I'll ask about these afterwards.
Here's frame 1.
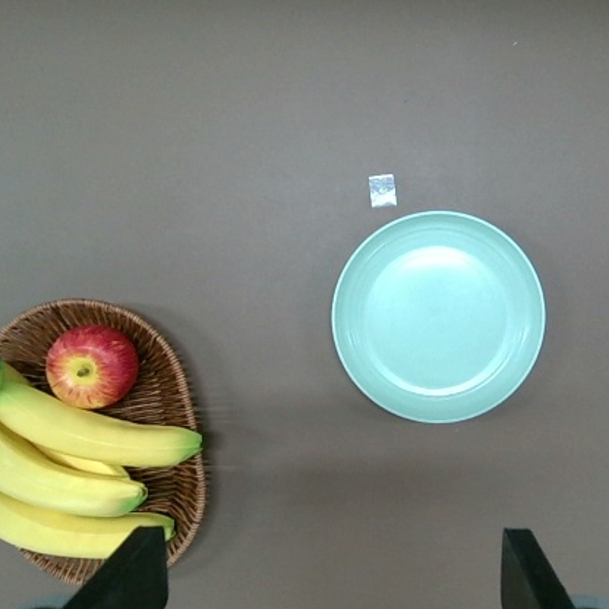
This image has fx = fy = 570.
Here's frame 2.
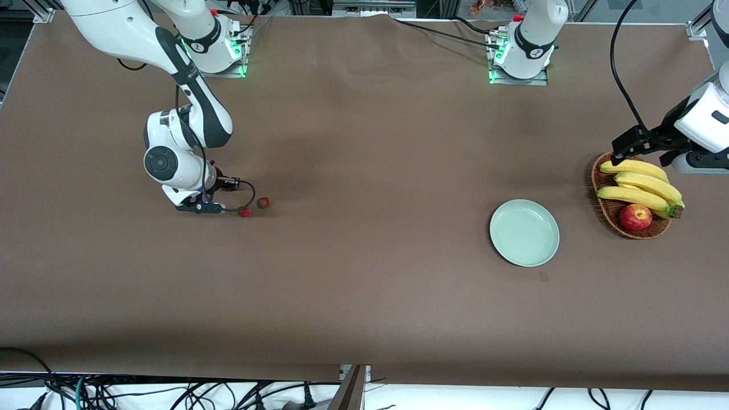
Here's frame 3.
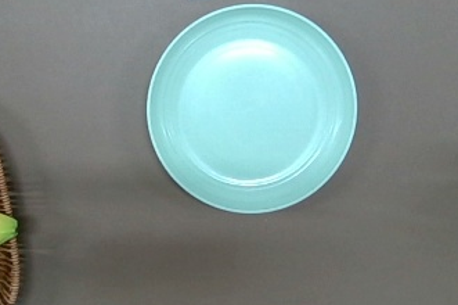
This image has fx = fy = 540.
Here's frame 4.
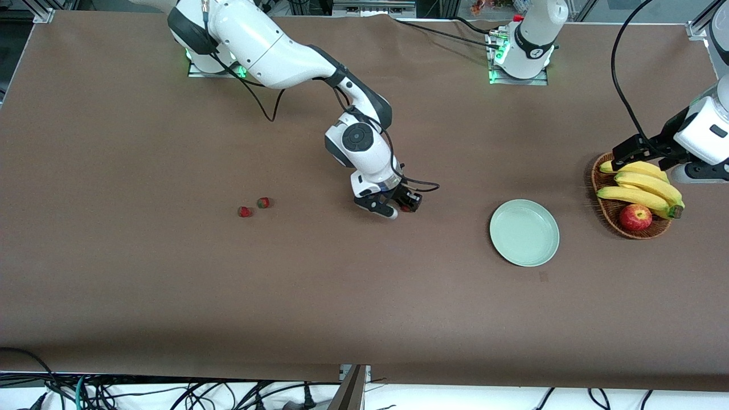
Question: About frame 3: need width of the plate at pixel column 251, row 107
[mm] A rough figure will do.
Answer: I'd say 199 mm.

